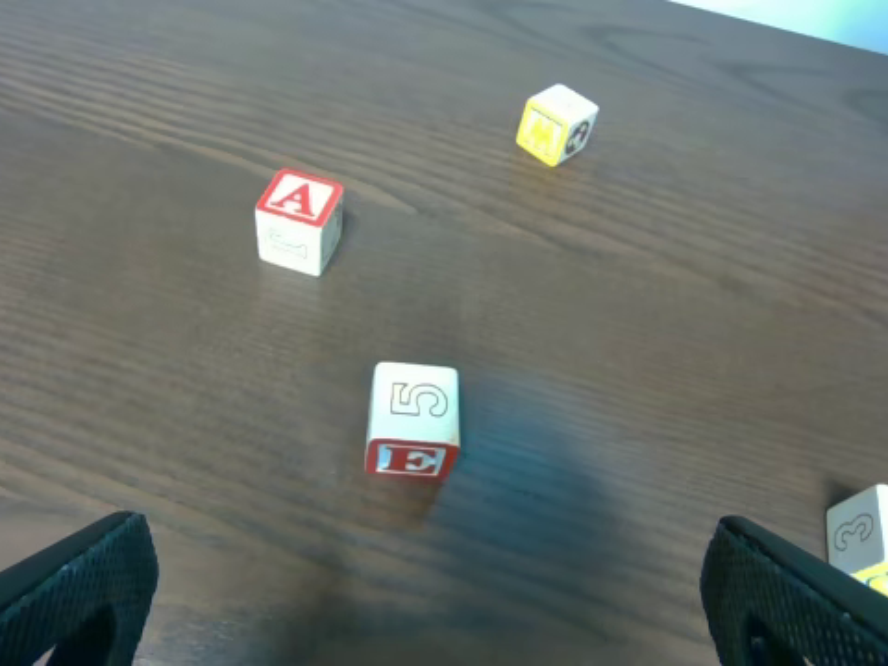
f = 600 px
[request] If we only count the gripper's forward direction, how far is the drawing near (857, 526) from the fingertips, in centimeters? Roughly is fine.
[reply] About 9 cm along the axis.
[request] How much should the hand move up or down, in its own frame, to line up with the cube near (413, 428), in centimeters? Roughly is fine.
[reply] For the arm to point straight at the cube near (413, 428), its up/down shift in the gripper's own frame is 4 cm down.
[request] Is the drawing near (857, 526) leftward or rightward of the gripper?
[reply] Right, as far as I can tell.
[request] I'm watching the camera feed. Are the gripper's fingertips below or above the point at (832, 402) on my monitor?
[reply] The gripper's fingertips appear below the point at (832, 402) in the frame.
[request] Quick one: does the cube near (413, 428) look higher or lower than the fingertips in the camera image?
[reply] The cube near (413, 428) is higher in the camera image.
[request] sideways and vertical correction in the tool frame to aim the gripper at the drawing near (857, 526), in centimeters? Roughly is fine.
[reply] Go 16 cm to the right and 9 cm down.
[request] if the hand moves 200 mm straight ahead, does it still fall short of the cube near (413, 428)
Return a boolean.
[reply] False
